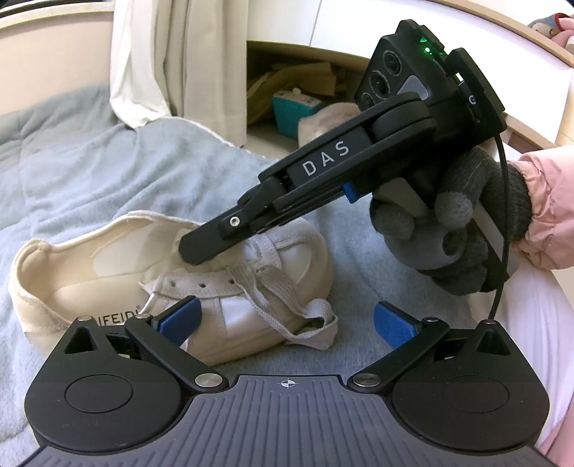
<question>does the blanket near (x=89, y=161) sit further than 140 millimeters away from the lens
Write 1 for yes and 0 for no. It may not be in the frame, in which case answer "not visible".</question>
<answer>1</answer>
